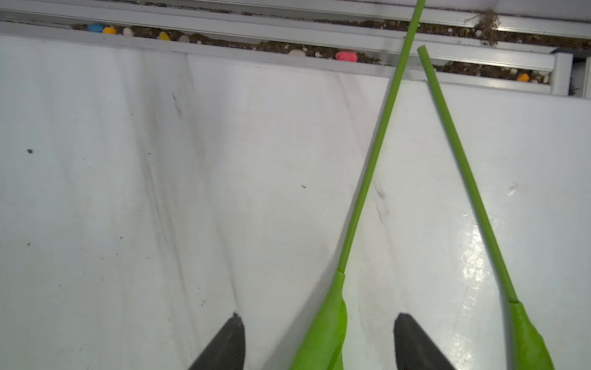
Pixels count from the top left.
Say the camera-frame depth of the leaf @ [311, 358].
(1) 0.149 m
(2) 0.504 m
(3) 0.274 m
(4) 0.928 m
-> (1) 0.149 m
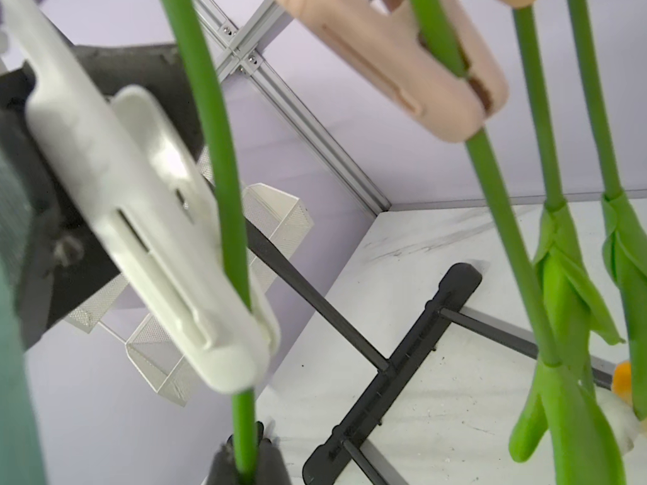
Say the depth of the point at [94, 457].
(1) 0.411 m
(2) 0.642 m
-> (2) 0.642 m
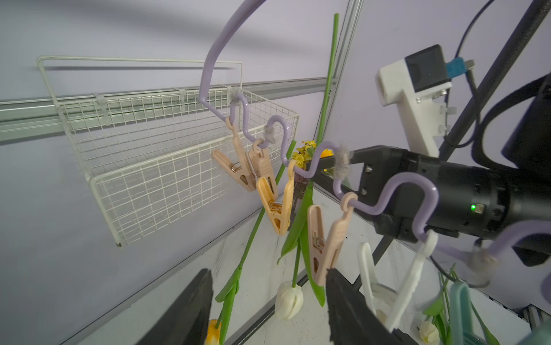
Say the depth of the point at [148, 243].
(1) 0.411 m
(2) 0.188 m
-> (1) 0.411 m
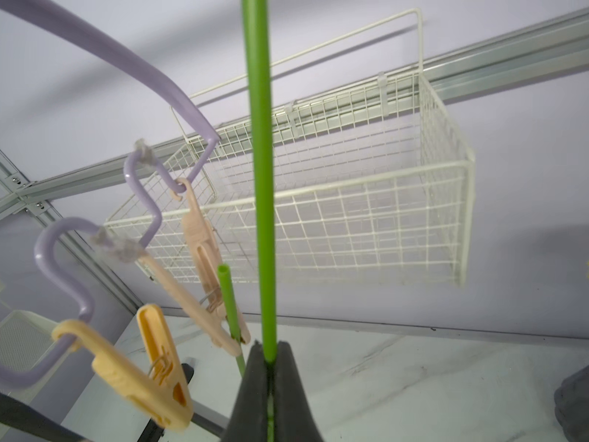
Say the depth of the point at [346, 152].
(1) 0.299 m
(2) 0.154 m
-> (1) 0.299 m
